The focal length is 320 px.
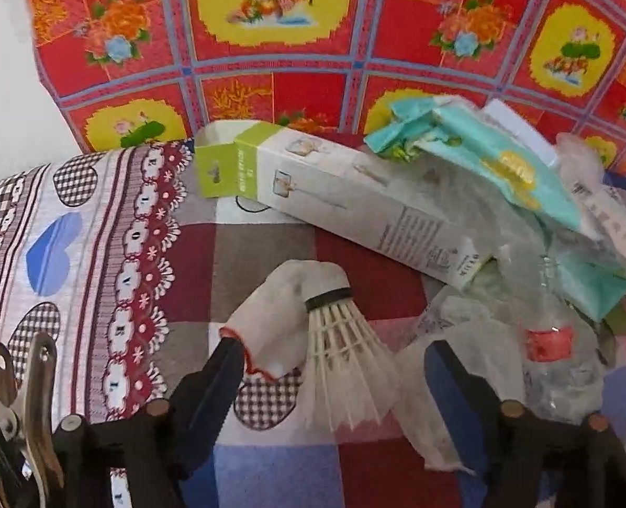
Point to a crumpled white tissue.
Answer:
[272,325]

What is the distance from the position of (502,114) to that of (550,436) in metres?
0.212

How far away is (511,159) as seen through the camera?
0.125m

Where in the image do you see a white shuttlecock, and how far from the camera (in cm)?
[346,346], 14.7 cm

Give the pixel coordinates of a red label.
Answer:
(548, 346)

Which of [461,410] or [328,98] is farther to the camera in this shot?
[328,98]

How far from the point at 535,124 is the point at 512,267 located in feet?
0.839

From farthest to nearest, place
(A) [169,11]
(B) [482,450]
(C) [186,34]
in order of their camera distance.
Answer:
(C) [186,34] → (A) [169,11] → (B) [482,450]

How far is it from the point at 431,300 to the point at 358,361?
0.314 feet

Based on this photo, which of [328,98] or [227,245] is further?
[328,98]

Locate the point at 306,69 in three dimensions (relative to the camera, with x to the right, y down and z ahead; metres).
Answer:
(-0.007, -0.156, 0.241)

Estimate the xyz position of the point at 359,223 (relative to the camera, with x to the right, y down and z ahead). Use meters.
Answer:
(0.031, -0.020, 0.212)

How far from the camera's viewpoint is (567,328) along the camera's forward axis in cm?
13.1

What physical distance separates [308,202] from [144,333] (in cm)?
14.4

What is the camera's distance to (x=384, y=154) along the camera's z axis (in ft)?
0.556

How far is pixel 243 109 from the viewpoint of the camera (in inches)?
10.74

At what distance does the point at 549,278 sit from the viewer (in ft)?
0.497

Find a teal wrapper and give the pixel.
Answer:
(492,169)

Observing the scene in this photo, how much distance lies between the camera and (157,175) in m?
0.260

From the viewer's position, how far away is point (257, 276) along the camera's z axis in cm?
21.8

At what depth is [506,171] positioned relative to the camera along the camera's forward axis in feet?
0.415
